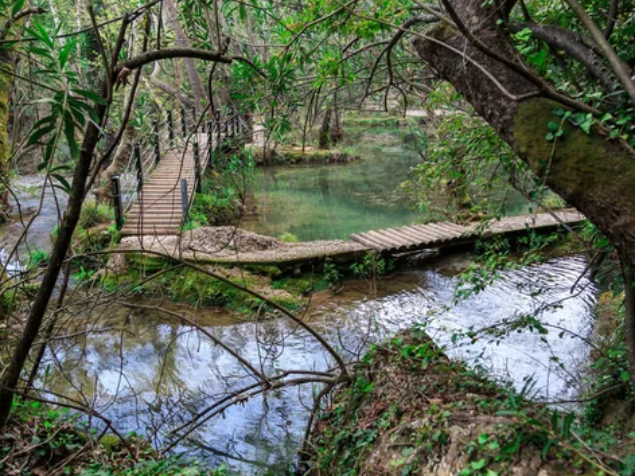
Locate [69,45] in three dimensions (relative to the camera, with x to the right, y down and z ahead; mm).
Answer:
(-768, -598, 1599)

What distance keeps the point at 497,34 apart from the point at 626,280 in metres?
1.19

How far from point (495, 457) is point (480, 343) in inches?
139

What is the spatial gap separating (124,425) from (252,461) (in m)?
1.19

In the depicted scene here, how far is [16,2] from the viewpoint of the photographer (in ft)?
5.31

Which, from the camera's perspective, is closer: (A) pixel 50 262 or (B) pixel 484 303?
(A) pixel 50 262

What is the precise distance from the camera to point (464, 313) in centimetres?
638

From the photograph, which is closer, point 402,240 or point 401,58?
point 401,58

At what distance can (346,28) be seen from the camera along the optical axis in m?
3.18

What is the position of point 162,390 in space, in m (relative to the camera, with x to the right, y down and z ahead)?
(-1.45, 1.43, 4.89)

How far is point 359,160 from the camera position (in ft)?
61.8

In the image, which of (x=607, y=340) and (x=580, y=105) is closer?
(x=580, y=105)

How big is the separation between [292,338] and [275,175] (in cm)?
1084

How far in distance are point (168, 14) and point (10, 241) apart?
555 cm

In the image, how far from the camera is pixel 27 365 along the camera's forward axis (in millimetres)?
4349

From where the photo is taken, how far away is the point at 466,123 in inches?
182

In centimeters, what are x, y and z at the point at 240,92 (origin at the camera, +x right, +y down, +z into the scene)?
(-48, -92, 324)

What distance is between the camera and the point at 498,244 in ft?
13.7

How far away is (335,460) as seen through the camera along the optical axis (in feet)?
10.2

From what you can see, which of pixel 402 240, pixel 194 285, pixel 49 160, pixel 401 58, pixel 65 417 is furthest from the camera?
pixel 402 240

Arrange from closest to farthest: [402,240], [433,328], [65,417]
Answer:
1. [65,417]
2. [433,328]
3. [402,240]

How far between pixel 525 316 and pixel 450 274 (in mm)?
4619

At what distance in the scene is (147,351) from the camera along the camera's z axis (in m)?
5.69
